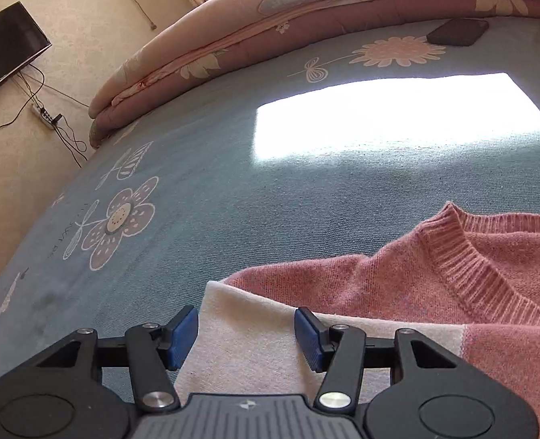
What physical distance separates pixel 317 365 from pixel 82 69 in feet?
6.67

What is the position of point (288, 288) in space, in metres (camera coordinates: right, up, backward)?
(0.011, -0.041, -0.177)

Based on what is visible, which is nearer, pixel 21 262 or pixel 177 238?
pixel 177 238

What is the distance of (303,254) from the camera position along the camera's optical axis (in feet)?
0.65

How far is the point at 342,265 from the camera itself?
0.567 ft

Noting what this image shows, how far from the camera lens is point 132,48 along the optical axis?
173.3 centimetres

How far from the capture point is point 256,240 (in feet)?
0.75

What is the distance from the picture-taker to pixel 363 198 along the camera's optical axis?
0.684ft

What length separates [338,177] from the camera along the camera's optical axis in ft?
0.77

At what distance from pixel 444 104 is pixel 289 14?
46.4 cm

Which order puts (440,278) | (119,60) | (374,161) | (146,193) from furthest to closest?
(119,60), (146,193), (374,161), (440,278)

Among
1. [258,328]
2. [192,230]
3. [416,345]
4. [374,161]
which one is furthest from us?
[192,230]

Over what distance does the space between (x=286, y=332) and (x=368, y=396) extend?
64 millimetres

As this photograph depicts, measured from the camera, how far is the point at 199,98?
25.53 inches

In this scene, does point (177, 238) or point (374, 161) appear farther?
point (177, 238)

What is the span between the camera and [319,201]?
0.743 feet

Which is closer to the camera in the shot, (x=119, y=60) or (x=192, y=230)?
(x=192, y=230)

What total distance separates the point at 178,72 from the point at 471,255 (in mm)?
839

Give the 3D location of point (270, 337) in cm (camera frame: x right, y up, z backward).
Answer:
(0.1, -6.6, -16.0)

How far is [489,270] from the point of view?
0.12 m

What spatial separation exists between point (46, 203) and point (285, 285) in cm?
162.8

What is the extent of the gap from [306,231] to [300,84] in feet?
0.96

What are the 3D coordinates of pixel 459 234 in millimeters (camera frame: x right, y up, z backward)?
(107, -6, -145)
